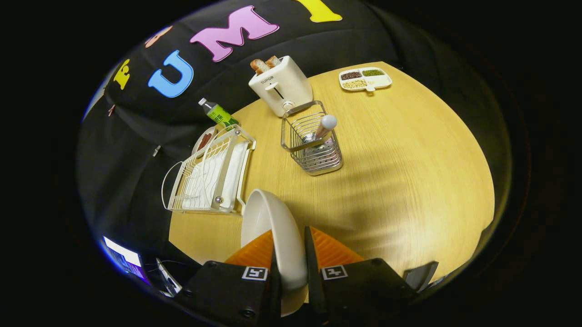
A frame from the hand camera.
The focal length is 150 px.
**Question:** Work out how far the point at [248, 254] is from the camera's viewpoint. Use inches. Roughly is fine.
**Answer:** That's 3 inches.

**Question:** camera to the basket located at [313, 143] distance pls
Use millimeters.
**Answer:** Around 196 millimeters.

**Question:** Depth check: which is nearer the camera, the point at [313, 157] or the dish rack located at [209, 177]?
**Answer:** the point at [313, 157]

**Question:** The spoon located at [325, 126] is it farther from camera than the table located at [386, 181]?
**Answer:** no

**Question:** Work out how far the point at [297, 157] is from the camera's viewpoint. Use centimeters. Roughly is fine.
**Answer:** I'd estimate 23 centimeters.

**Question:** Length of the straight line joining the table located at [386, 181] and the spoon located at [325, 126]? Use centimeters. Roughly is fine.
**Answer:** Straight line: 14 centimeters.

